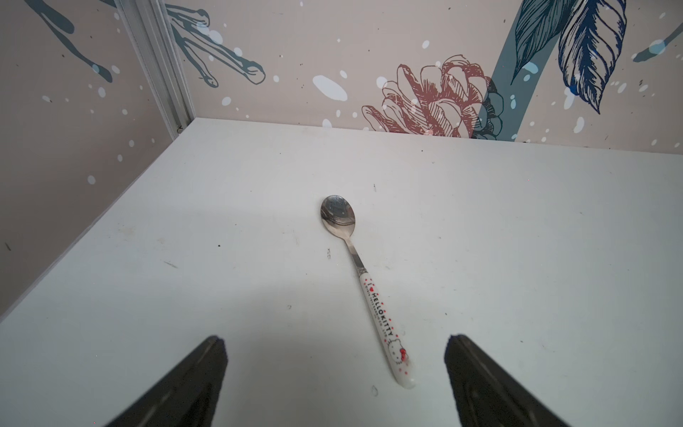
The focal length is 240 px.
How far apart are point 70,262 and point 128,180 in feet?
0.578

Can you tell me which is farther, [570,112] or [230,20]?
[570,112]

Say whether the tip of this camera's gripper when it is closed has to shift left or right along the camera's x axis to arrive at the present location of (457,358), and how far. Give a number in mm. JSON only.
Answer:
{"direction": "right", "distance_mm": 44}

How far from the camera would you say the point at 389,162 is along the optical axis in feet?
1.185

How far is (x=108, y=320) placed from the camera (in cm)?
18.2

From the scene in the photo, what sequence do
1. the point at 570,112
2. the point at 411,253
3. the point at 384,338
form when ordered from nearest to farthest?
1. the point at 384,338
2. the point at 411,253
3. the point at 570,112

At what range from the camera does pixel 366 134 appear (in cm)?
41.9

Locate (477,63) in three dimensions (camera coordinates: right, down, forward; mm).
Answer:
(237, -229, 403)

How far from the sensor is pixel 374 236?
257 millimetres

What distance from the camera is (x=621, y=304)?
0.220 m

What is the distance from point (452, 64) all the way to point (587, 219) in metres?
0.288

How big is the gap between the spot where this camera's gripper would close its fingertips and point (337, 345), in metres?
0.095

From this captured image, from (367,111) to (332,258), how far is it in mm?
311

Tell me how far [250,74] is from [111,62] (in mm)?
181

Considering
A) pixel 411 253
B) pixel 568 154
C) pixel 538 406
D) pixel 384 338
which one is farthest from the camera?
pixel 568 154

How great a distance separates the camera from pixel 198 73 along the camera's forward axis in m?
0.409

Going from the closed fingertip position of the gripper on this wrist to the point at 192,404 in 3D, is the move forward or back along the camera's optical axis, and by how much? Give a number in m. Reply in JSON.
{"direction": "back", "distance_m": 0.019}

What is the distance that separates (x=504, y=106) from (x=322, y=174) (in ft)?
1.230

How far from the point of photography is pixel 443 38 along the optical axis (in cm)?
38.3

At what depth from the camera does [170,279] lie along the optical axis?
8.19 inches

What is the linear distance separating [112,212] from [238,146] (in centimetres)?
16.9

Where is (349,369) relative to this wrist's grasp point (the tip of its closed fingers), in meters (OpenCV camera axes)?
(0.008, 0.056, 0.074)

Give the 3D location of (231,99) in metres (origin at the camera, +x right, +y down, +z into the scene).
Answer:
(-0.190, -0.184, 0.432)

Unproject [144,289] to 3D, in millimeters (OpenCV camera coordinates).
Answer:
(-162, 63, 201)

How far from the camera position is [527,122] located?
0.459m

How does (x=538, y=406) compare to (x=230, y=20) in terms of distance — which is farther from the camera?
(x=230, y=20)
